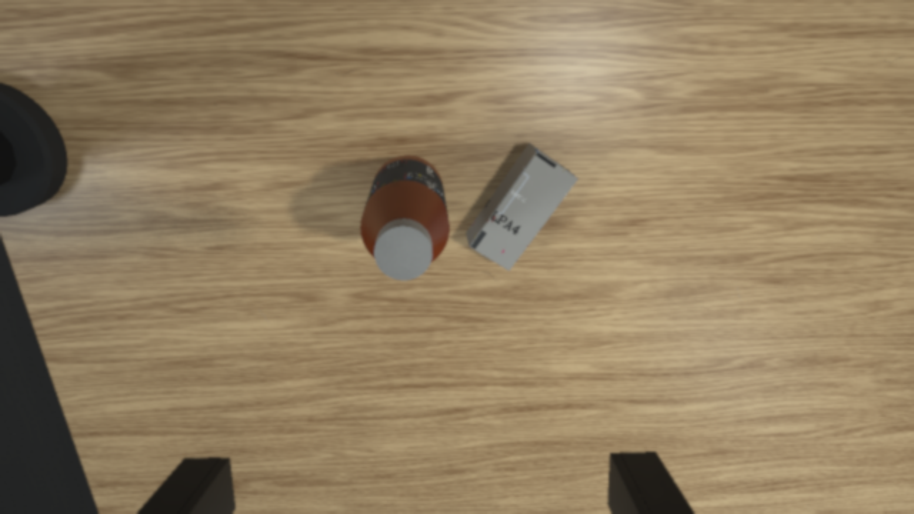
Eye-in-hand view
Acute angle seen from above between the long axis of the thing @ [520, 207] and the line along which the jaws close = 55 degrees
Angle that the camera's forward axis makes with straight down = 22 degrees
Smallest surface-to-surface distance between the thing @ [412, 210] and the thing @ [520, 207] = 0.028 metres
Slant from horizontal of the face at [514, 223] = 0 degrees
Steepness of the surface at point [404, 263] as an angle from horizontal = 0 degrees
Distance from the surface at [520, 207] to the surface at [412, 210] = 0.108 metres
